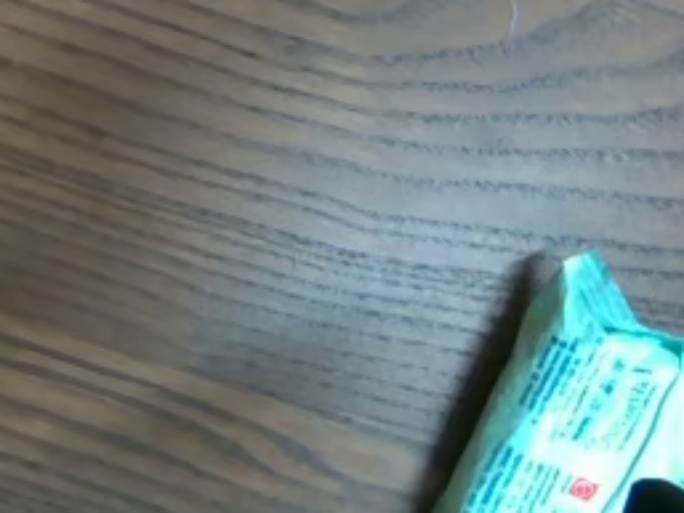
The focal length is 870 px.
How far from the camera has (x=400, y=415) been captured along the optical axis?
21.9 cm

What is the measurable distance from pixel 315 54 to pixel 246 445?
98mm

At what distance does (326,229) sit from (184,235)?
3.5cm

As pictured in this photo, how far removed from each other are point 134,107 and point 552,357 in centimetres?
11.3

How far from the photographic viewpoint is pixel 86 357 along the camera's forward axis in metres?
0.21

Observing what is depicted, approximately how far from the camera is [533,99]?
22.5cm

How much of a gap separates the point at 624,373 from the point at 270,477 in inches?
3.30

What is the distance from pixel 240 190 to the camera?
0.21 metres

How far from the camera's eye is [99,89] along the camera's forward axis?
0.21 meters

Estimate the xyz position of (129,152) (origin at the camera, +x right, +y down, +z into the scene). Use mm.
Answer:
(-53, -26, 209)

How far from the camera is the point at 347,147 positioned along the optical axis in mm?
218

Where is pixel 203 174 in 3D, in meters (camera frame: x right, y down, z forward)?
(-0.035, -0.020, 0.212)

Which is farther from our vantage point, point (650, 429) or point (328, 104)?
point (328, 104)

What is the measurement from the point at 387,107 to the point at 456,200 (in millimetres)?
29

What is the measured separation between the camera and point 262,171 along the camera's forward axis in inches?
8.44

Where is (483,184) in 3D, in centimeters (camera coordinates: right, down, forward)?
(3.4, -1.8, 22.3)

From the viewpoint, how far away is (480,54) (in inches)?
8.79

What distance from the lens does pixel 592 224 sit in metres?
0.23

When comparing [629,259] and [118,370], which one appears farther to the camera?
[629,259]

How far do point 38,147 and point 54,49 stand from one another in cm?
2.5
